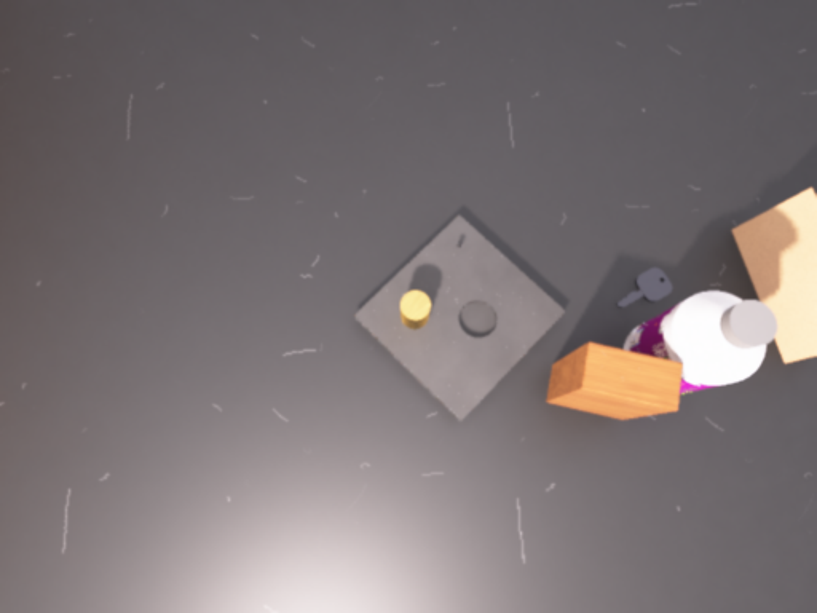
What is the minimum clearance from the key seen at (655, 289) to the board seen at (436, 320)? 49 mm
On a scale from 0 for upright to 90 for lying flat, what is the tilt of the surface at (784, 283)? 18°
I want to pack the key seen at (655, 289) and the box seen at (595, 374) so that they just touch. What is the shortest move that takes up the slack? 63 mm
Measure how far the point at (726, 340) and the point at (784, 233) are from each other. 173 mm
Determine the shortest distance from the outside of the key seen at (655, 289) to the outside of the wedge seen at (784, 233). 73 mm
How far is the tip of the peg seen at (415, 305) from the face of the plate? 35 mm
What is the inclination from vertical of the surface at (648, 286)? 89°
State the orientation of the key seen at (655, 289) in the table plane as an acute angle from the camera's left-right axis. 29°
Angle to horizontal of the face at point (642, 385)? 0°
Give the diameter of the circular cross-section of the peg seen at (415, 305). 24 mm
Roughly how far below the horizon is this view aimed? 76°
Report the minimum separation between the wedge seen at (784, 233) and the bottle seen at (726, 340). 70 mm
